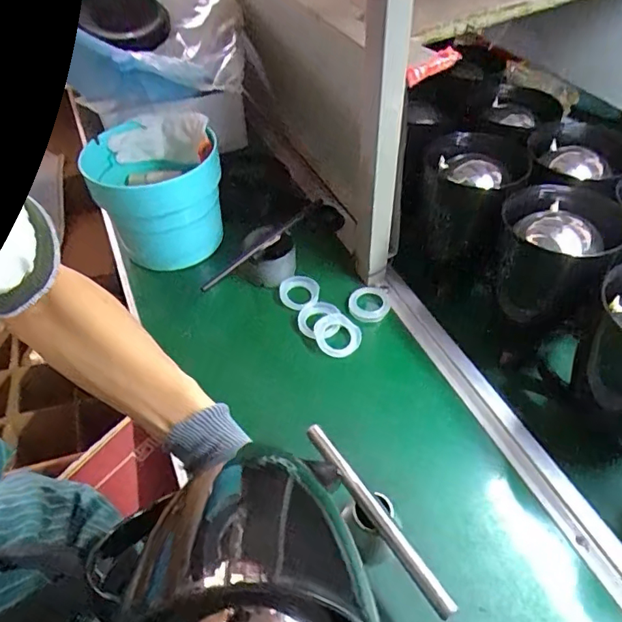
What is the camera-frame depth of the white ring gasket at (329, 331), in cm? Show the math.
Edge pixels: (314, 335), (361, 335)
Real size across the view ≈ 6.2 cm
Size in the image = 361 − 314 = 47 px
Focal length ≈ 520 px
Depth = focal length × real size ÷ size in the image = 520 × 6.2 ÷ 47 = 68.6 cm
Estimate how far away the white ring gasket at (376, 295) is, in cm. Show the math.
Edge pixels: (347, 304), (390, 304)
Real size across the view ≈ 6.0 cm
Size in the image = 390 − 347 = 43 px
Depth = focal length × real size ÷ size in the image = 520 × 6.0 ÷ 43 = 72.6 cm
